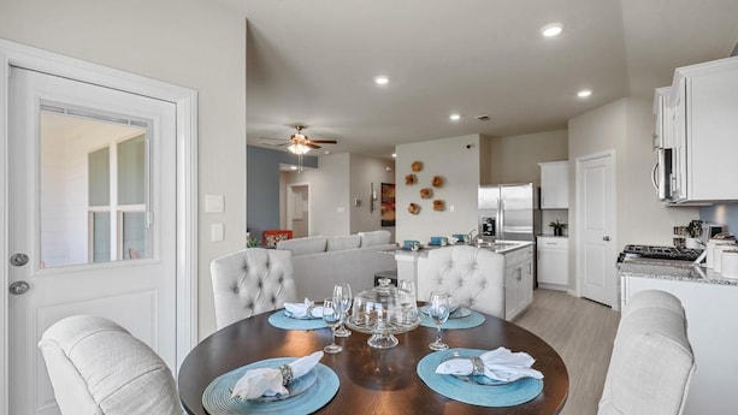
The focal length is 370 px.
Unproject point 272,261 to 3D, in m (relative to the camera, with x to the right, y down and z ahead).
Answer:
(-0.54, 0.30, 2.07)

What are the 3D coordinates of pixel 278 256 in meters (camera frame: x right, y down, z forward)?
(-0.51, 0.28, 2.10)

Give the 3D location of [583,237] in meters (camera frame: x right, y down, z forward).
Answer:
(3.14, 0.44, 5.37)

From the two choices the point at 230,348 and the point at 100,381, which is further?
the point at 230,348

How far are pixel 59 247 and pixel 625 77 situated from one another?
5.07 metres

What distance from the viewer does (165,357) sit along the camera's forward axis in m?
2.22

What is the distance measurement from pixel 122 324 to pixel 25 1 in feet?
5.48

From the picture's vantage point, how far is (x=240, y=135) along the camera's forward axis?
2.60m

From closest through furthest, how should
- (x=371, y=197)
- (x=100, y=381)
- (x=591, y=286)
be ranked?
(x=100, y=381)
(x=591, y=286)
(x=371, y=197)

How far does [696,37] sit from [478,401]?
3533mm

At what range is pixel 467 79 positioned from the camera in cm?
406

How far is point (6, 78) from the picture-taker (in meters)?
1.67

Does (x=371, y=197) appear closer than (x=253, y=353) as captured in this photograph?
No

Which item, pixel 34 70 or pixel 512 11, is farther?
pixel 512 11

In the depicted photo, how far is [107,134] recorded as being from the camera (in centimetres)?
210

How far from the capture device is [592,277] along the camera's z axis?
5198mm

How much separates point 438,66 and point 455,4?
1.14 meters

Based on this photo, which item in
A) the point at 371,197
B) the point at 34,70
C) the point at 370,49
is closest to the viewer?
the point at 34,70

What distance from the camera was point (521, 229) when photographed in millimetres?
6096

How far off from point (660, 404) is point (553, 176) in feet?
20.0

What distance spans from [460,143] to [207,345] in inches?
253

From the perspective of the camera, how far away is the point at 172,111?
229 cm

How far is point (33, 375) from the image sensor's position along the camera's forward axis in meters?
1.77
